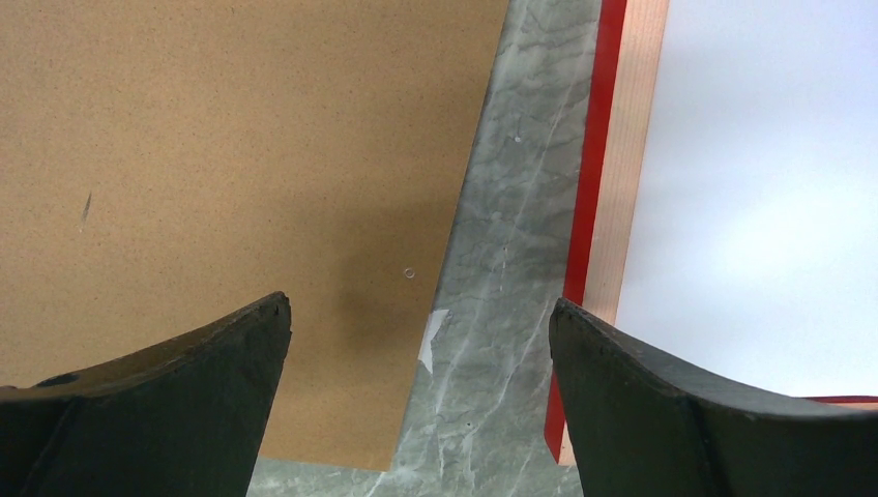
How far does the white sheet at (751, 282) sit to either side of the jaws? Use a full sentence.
Laterally, the white sheet at (751, 282) lies away from the gripper tips by 158 millimeters right.
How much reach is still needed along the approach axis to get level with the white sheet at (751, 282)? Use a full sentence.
To be level with the white sheet at (751, 282), the gripper must still advance 45 millimeters.
